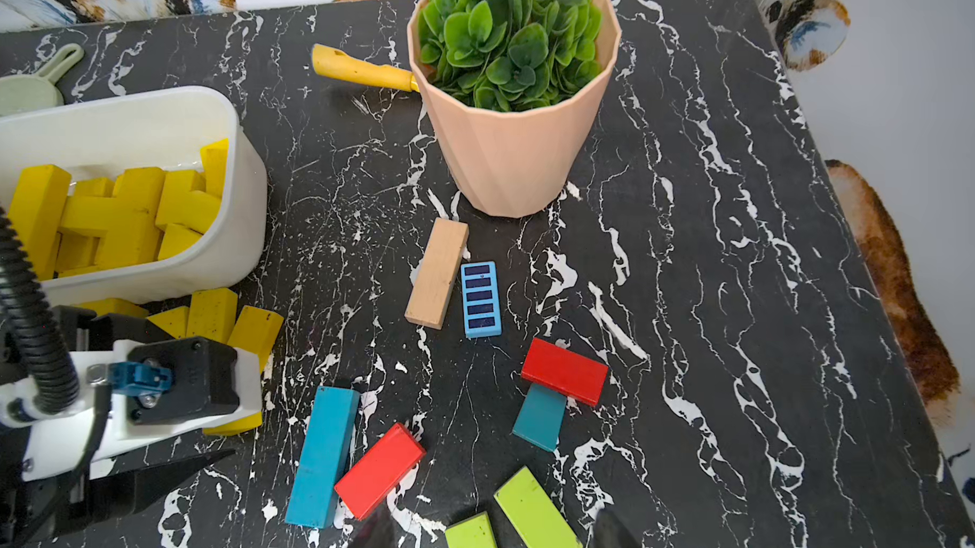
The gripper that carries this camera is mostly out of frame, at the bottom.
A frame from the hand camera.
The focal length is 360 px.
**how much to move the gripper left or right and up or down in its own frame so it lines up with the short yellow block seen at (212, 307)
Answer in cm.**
23.8 cm to the left / 3.5 cm down

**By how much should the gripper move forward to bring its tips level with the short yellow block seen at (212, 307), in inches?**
8.3 in

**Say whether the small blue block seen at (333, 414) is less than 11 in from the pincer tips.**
Yep

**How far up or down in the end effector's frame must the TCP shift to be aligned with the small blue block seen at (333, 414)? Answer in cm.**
8.9 cm down

